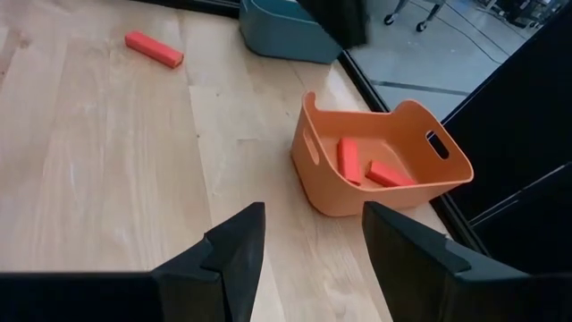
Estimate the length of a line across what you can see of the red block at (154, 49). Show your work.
Real size ≈ 8.1 cm
Edge pixels: (125, 35), (181, 62)
Size in the image = √((181 − 125)² + (62 − 35)²) = 62 px
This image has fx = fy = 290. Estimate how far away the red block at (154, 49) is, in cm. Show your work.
Depth = focal length × real size ÷ size in the image = 290 × 8.1 ÷ 62 = 37.9 cm
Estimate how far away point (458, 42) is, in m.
3.886
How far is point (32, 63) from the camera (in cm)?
32.7
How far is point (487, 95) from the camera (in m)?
1.304
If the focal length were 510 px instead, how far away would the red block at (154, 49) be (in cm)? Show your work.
Depth = focal length × real size ÷ size in the image = 510 × 8.1 ÷ 62 = 66.6 cm
